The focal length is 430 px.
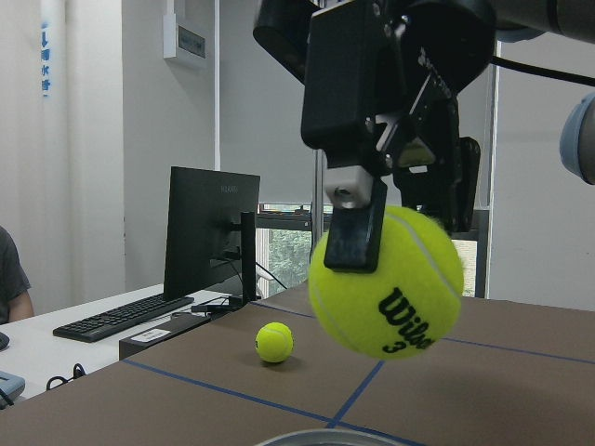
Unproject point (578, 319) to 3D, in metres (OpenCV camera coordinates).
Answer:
(0.661, 0.222, 1.011)

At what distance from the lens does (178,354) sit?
77.1 centimetres

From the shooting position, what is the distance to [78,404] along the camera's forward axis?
590 millimetres

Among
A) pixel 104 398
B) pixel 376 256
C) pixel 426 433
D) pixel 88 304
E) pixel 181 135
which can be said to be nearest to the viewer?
pixel 376 256

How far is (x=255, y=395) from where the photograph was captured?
0.63m

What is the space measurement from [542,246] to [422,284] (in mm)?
2227

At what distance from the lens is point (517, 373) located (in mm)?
714

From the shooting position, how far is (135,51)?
2.21 metres

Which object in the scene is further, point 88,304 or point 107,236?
point 107,236

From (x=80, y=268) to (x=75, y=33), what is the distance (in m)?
1.23

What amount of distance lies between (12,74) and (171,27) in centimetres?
87.4

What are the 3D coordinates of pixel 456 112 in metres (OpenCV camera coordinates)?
(0.092, -0.065, 0.251)

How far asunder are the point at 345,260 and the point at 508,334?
0.85 metres

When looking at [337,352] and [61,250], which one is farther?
[61,250]

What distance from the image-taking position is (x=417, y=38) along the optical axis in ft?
0.74

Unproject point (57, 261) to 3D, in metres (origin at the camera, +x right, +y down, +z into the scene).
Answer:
(-1.272, 0.195, 2.281)

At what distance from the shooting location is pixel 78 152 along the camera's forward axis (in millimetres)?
2277

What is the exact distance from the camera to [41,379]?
867 millimetres

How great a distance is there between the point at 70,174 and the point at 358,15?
8.098 ft

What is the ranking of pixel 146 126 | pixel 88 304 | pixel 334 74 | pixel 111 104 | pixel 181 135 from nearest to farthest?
pixel 334 74, pixel 88 304, pixel 111 104, pixel 146 126, pixel 181 135

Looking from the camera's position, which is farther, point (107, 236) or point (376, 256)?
point (107, 236)

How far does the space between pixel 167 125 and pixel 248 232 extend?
1.52m

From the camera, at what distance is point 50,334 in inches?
45.02
